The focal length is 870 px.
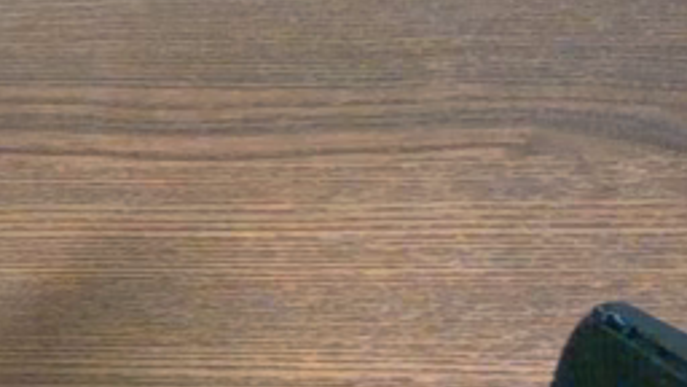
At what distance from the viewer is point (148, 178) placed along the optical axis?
267 millimetres

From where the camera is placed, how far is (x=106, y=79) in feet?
0.948

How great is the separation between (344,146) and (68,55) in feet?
0.333

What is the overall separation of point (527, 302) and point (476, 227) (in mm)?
26

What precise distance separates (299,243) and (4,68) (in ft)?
0.402

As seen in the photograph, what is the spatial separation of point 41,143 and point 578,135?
0.168 meters

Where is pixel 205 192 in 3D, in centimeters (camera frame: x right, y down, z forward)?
(-4.3, 0.0, 26.6)

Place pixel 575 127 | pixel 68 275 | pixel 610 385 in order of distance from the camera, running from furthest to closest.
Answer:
pixel 575 127 > pixel 68 275 > pixel 610 385

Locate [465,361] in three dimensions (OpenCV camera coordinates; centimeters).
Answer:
(3.0, 4.4, 24.3)

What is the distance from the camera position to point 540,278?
261 mm

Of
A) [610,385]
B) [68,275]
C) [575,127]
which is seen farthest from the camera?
[575,127]

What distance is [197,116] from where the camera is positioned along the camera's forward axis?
28.3 centimetres

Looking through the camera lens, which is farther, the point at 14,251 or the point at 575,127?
the point at 575,127

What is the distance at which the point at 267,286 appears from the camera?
0.249m

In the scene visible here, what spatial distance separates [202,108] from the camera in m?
0.285

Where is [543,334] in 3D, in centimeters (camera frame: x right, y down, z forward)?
(5.1, 3.8, 25.1)

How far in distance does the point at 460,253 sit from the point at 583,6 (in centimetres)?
11.4

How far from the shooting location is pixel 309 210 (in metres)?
0.266

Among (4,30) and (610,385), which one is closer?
(610,385)

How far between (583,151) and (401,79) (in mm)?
60

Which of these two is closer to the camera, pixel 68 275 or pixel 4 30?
pixel 68 275

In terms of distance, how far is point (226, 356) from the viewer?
0.236 metres

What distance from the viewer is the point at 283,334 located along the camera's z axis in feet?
0.792
